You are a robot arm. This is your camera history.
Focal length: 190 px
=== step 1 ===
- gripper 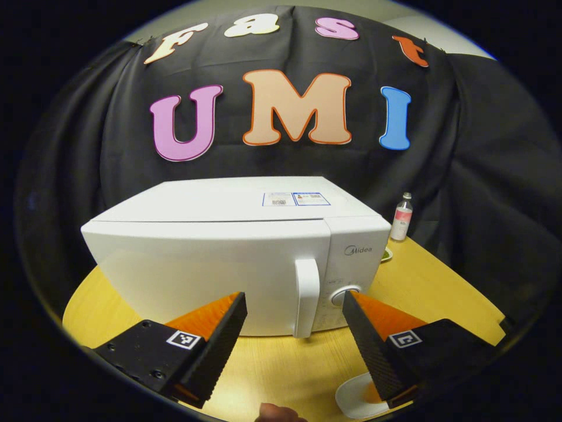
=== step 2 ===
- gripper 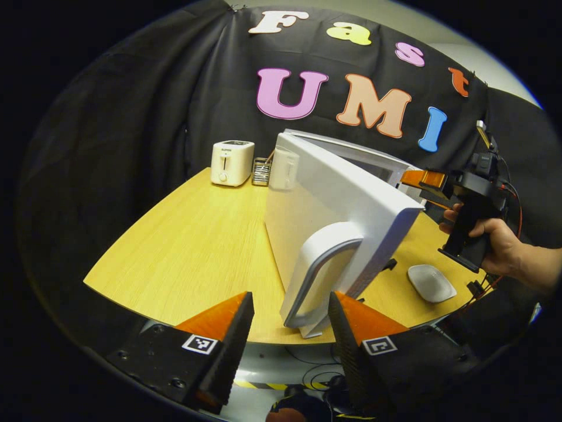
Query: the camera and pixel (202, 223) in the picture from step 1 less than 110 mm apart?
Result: no
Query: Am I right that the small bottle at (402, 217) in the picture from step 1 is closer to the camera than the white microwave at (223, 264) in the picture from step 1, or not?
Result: no
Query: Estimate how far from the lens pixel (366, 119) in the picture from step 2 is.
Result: Somewhere near 684 mm.
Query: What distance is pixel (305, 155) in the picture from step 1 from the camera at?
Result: It's roughly 573 mm from the lens.
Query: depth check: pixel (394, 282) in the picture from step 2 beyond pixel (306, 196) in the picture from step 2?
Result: yes
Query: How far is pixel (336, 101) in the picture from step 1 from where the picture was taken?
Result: 496 mm from the camera.
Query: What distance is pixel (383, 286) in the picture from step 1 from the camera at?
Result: Estimated at 351 mm.
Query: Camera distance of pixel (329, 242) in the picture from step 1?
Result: 164 mm.
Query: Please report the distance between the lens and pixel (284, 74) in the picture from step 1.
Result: The depth is 450 mm.
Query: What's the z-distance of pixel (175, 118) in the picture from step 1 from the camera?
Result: Depth: 494 mm.
